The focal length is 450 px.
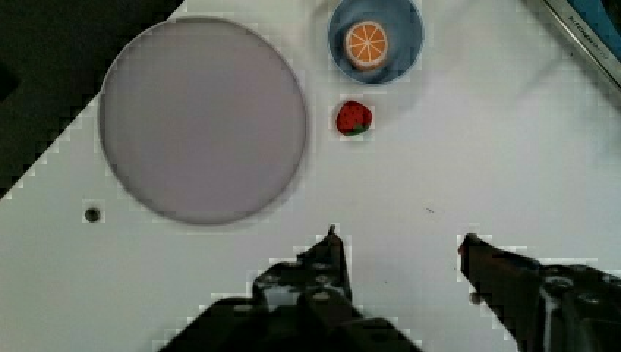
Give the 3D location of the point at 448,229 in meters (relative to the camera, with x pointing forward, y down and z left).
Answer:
(0.551, 0.071, -0.160)

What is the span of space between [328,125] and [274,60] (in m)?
0.10

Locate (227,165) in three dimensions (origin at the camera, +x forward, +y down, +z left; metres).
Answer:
(0.538, -0.007, 0.107)

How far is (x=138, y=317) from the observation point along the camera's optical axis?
1.770ft

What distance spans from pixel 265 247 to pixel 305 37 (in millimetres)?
261

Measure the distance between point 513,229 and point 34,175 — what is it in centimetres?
58.2

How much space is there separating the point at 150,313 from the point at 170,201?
13.6cm

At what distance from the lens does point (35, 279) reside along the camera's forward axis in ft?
1.77

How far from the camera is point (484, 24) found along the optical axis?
56.4cm

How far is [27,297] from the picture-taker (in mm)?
538

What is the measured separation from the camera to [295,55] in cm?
55.8

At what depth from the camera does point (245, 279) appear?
1.784 feet

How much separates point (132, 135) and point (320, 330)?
0.49 meters

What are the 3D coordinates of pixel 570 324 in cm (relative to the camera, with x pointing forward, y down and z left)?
(11.2, 3.8, -6.2)

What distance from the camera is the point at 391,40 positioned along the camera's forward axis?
1.785ft

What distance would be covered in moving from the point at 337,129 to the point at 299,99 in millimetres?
60

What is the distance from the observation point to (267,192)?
537mm

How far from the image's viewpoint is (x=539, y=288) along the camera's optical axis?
126mm
